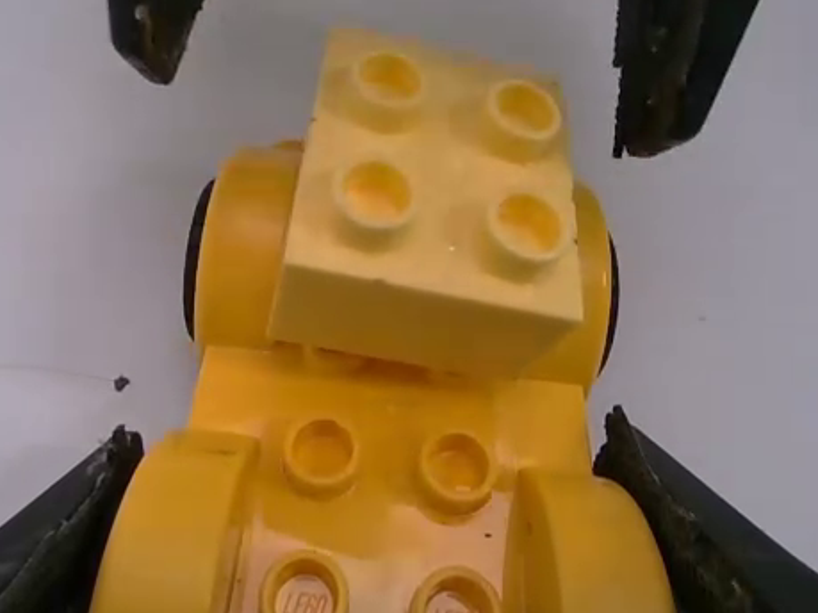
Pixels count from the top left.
The distance from the camera to the pale yellow block at x=425, y=214 is 0.08 m.
Measured in the wrist cam image, the pale yellow block at x=425, y=214's vertical distance from the end effector's aim line is 0.04 m up.
